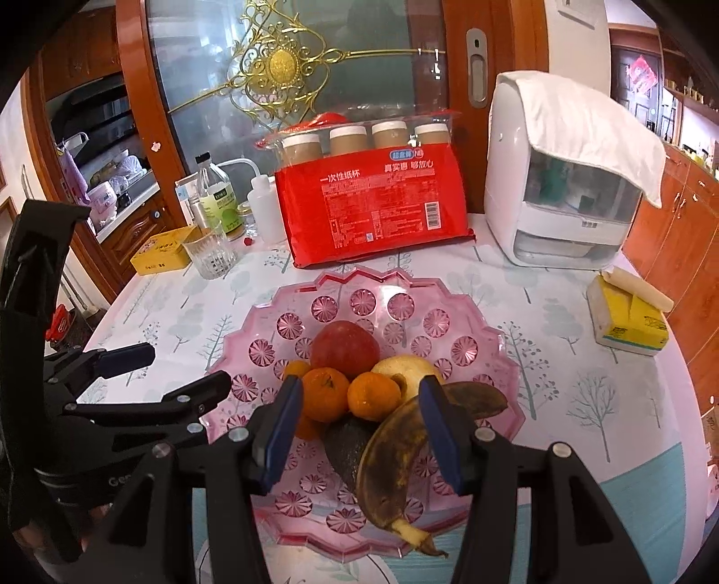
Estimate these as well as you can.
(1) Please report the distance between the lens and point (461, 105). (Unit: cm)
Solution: That's 36.8 centimeters.
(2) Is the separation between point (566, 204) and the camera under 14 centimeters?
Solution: no
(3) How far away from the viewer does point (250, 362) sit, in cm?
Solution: Close to 26.1 centimeters.
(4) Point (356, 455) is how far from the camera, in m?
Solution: That's 0.180 meters.
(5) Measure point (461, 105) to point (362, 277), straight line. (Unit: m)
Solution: The distance is about 0.381 meters.
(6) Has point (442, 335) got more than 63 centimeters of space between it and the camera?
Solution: no
